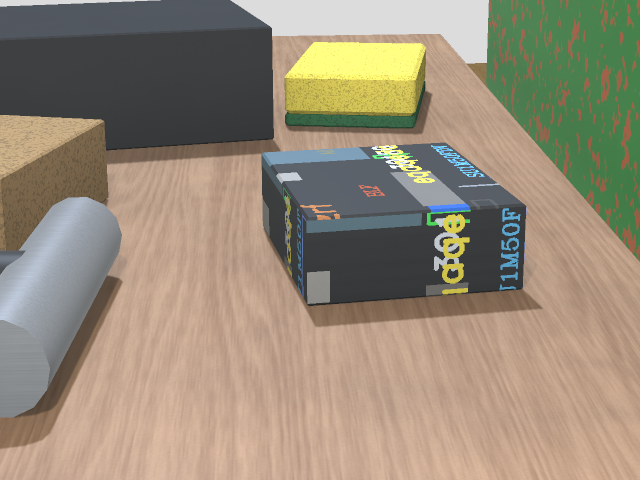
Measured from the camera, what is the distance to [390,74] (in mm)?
633

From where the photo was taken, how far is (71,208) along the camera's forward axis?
1.363 ft

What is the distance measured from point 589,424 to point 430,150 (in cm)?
17.2

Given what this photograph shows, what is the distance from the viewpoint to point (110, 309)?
1.326ft

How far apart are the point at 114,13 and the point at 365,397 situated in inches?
14.03

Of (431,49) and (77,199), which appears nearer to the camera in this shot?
(77,199)

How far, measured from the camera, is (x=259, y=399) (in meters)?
0.341

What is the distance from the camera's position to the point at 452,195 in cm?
41.9

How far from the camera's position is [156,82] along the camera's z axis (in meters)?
0.594

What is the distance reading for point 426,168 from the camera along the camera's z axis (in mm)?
452

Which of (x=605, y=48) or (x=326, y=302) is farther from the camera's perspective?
(x=605, y=48)

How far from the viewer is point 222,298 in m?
0.413

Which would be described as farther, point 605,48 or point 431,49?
point 431,49

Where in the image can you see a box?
[391, 223]

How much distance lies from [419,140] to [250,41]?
9.1cm

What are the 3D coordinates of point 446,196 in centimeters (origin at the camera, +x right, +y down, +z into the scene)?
(4.0, -1.4, 41.8)

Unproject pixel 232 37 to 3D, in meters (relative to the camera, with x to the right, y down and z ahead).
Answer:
(-0.040, -0.092, 0.597)

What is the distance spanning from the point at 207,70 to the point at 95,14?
0.259 feet
